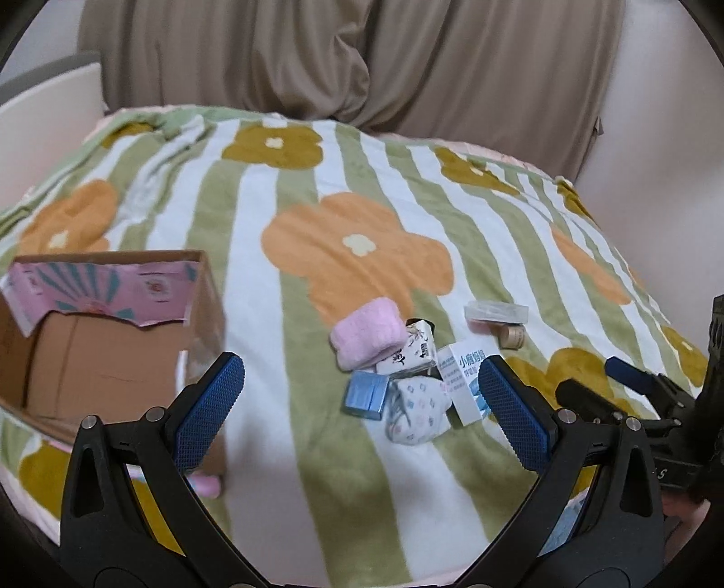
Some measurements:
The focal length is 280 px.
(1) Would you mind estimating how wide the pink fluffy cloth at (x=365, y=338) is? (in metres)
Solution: Something like 0.073 m.
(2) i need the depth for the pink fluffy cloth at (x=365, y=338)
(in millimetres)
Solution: 258 mm from the camera.
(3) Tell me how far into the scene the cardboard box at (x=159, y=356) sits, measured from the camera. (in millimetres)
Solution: Close to 220 mm.
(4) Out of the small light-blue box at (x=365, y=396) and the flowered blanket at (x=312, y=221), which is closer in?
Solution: Looks like the small light-blue box.
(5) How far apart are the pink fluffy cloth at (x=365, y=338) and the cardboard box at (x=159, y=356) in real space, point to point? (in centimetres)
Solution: Approximately 21.4 cm.
